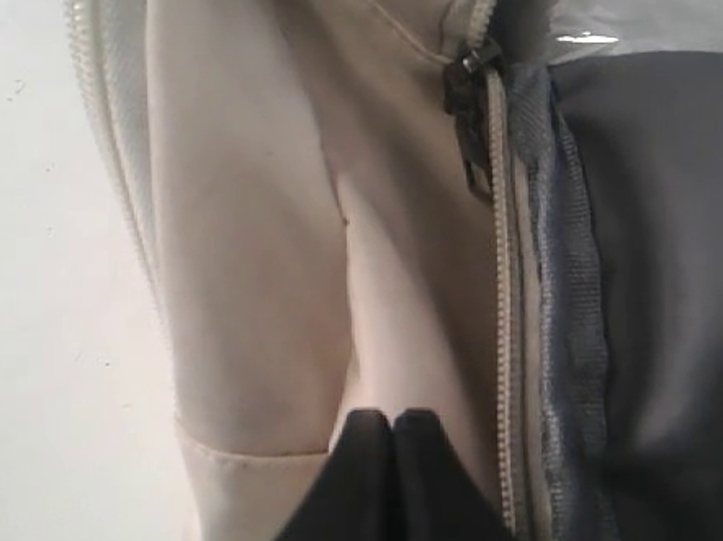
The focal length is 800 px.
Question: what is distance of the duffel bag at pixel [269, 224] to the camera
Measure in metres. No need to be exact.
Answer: 0.14 metres.

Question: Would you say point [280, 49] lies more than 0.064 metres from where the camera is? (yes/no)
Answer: Yes.

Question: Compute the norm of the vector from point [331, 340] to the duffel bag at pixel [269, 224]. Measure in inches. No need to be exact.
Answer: 1 inch.

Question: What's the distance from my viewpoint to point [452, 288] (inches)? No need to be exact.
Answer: 6 inches.

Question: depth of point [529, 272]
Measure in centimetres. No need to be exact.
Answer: 14 centimetres.

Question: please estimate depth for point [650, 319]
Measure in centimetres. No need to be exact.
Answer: 13 centimetres.

